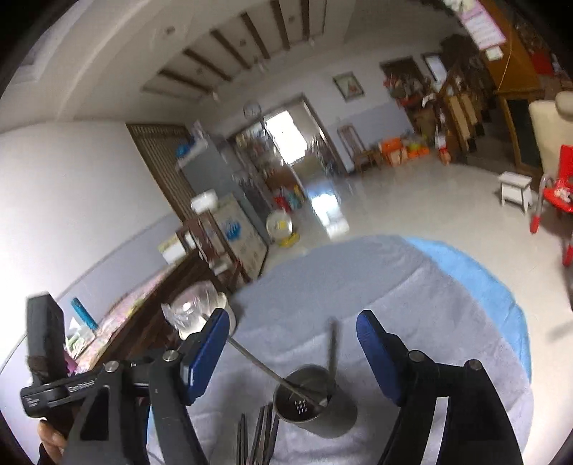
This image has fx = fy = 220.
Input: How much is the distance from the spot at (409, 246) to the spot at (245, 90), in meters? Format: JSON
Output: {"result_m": 4.612}
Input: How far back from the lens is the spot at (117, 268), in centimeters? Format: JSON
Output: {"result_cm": 140.6}
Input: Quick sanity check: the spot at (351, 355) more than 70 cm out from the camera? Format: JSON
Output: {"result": false}
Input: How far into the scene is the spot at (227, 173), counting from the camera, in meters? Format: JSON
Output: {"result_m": 2.679}
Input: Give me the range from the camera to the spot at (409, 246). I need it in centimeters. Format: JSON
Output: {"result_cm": 47.7}
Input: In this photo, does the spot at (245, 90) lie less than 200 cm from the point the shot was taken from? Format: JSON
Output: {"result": false}
